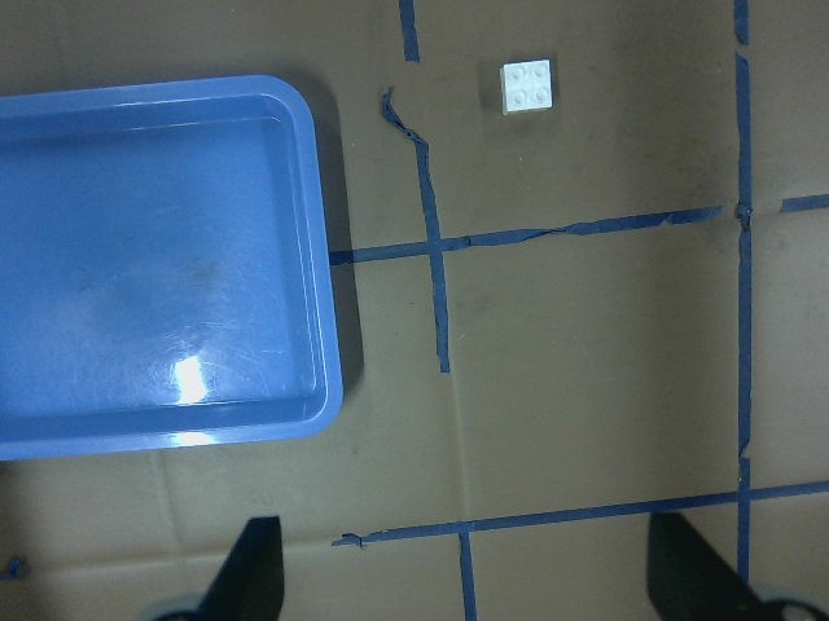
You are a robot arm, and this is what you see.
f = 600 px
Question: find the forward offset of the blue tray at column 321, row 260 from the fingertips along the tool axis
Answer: 281 mm

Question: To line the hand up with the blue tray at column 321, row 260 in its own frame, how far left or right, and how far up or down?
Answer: Left 81 mm, up 63 mm

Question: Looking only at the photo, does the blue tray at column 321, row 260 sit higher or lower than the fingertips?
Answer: Higher

